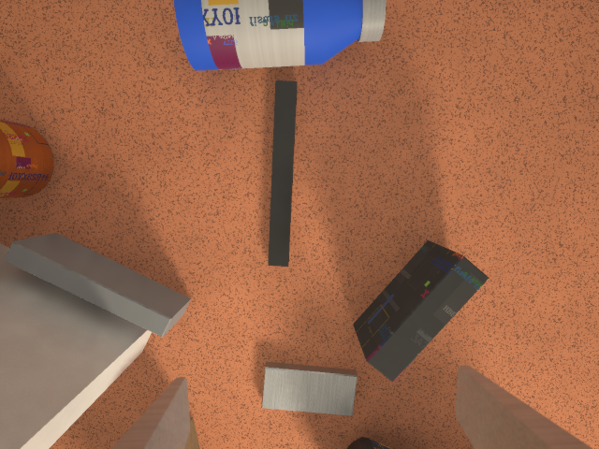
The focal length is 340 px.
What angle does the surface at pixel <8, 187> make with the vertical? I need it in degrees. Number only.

0

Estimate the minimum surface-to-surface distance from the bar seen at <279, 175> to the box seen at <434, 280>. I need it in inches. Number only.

3

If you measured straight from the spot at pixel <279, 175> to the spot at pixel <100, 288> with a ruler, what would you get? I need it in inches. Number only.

5

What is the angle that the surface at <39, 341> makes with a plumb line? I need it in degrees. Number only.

0

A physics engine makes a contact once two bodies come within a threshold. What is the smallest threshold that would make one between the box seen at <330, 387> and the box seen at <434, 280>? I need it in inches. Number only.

1

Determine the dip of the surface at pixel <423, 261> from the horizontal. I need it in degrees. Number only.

90

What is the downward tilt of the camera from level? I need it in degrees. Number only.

84

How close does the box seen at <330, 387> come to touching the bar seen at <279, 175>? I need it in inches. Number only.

3

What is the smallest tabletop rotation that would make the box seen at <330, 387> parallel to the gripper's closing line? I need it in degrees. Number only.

6

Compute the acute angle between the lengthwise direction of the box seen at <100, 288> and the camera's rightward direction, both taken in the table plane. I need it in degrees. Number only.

27

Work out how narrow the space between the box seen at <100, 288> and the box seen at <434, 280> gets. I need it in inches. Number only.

5

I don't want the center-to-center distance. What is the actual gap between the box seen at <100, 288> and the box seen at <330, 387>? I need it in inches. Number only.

3

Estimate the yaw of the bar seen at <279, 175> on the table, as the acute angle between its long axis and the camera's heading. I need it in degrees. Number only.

2

